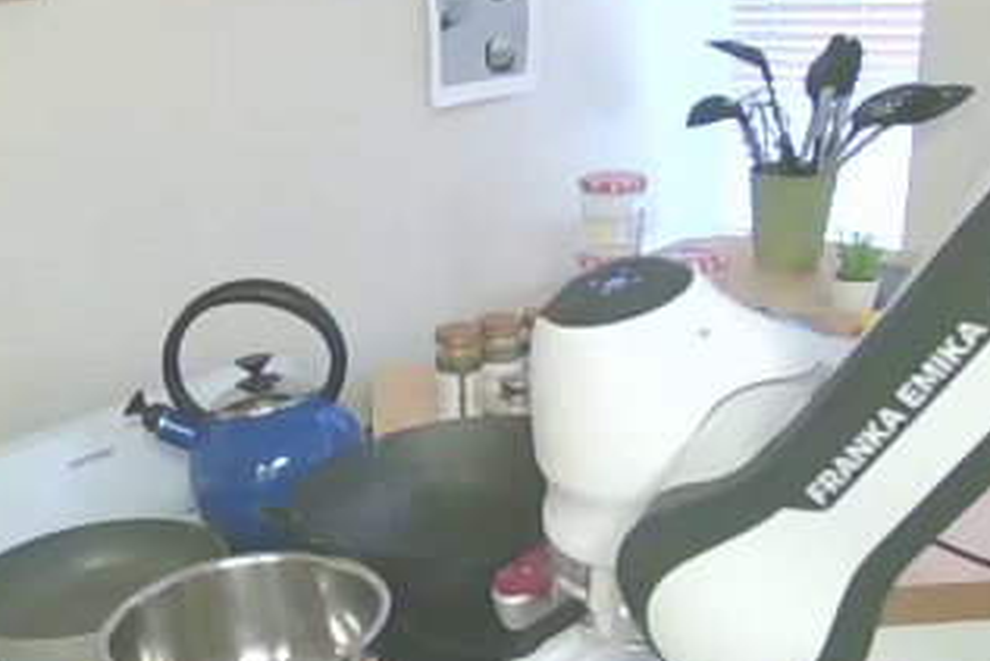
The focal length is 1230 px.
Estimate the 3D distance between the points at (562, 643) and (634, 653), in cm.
4.7
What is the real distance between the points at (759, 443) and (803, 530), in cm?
6.1
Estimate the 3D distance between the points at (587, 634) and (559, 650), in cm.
1.8
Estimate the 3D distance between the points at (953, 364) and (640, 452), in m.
0.177
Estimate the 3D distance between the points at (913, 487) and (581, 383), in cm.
16.5
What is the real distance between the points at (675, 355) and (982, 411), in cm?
15.6
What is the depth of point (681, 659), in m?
0.480
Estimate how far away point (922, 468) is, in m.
0.406
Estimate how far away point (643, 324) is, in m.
0.525
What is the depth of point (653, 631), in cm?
48.3
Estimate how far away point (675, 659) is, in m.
0.483
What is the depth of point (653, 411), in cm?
54.0
